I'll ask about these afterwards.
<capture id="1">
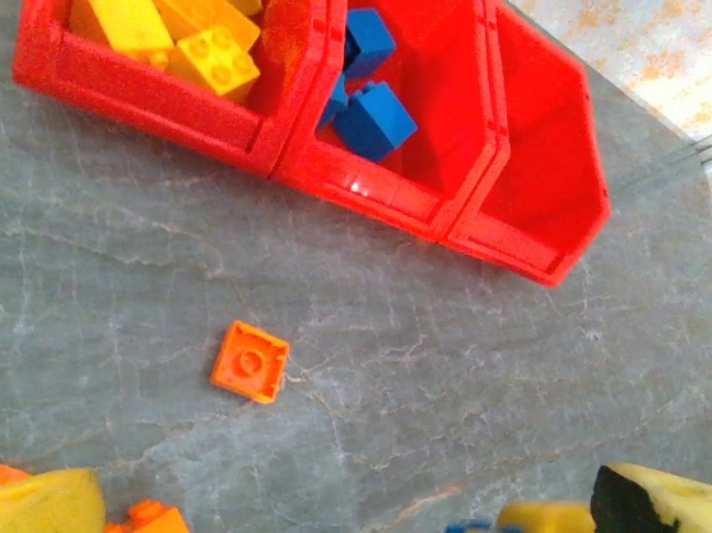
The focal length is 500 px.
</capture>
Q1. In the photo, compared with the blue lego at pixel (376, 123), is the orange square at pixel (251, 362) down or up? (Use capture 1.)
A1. Down.

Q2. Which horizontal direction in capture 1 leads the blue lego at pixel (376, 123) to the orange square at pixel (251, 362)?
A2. Left.

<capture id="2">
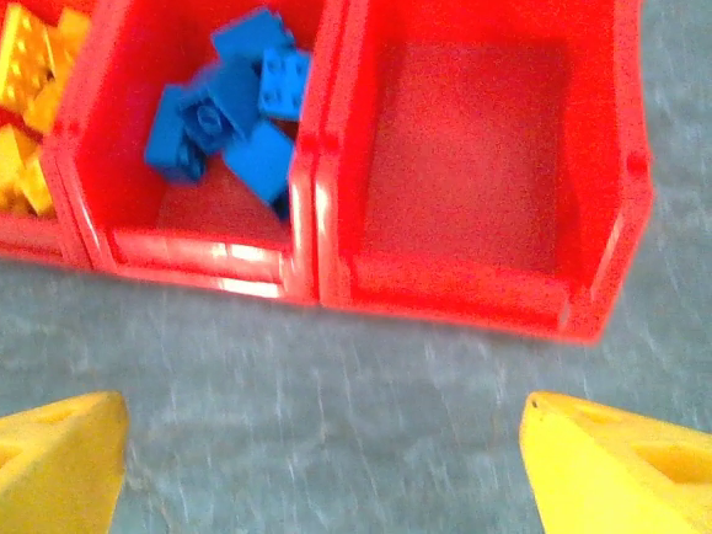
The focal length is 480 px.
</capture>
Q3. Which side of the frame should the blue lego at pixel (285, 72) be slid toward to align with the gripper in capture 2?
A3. Right.

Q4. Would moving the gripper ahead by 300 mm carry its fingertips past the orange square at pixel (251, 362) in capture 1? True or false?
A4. True.

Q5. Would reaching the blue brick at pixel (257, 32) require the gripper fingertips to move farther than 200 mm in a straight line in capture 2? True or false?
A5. True.

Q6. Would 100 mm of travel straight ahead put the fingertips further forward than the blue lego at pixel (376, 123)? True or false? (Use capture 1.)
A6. False.

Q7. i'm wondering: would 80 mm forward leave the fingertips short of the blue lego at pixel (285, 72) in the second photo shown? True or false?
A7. True.

